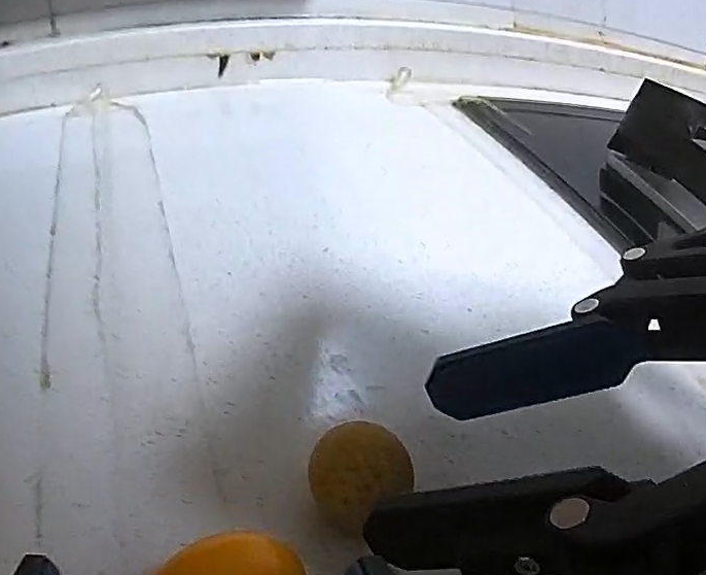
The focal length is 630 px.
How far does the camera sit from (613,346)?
0.472 ft

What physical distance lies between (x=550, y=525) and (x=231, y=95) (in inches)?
14.08

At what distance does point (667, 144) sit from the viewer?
321 millimetres

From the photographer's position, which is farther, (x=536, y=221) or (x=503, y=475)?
(x=536, y=221)

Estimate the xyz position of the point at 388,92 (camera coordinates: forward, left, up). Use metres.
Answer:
(0.428, -0.029, 0.135)

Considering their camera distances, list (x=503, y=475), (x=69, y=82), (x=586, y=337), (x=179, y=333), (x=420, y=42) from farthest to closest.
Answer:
(x=420, y=42) > (x=69, y=82) > (x=179, y=333) > (x=503, y=475) > (x=586, y=337)

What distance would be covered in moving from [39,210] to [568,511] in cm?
25.5

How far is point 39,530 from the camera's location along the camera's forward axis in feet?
0.449

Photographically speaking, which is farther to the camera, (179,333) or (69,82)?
(69,82)

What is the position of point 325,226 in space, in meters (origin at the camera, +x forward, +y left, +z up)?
(0.270, 0.011, 0.026)

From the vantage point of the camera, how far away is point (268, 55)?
40.8 centimetres

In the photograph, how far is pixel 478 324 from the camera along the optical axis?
229 mm

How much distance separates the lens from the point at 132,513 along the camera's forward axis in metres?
0.146

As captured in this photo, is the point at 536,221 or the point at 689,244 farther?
the point at 536,221

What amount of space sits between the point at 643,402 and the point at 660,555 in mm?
140

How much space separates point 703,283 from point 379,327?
0.115 metres

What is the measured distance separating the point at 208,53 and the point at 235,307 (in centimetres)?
24.2

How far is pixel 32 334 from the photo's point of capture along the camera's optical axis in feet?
0.642

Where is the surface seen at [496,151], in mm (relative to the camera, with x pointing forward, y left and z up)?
(366, -87, 81)

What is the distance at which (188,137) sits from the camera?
1.099 feet

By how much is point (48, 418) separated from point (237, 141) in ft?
0.674

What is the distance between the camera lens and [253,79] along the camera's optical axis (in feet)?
1.352

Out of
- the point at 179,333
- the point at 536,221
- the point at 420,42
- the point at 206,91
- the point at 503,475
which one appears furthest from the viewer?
the point at 420,42
